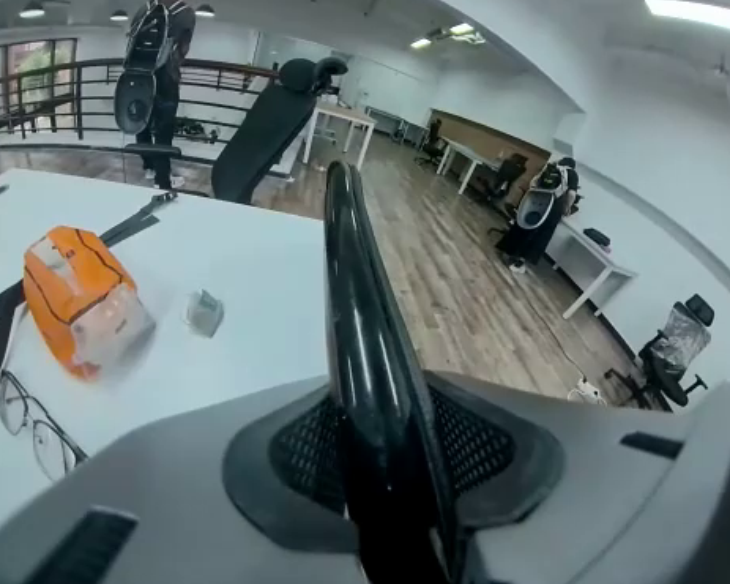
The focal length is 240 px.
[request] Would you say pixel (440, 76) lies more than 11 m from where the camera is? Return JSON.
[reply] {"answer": false}
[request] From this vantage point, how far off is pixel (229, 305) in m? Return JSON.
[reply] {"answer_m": 0.26}
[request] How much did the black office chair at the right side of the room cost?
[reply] Can't tell from the photo
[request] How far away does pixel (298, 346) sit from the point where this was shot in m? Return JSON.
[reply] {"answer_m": 0.26}
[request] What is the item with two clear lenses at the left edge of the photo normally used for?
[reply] Helping someone see clearly
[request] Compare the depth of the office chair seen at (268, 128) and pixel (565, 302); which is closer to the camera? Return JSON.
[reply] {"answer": "office chair seen at (268, 128)"}
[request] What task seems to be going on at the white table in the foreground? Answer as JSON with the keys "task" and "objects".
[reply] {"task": "handling or tidying small items on a table", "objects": ["orange bag", "eyeglasses", "small pale item", "dark strap"]}
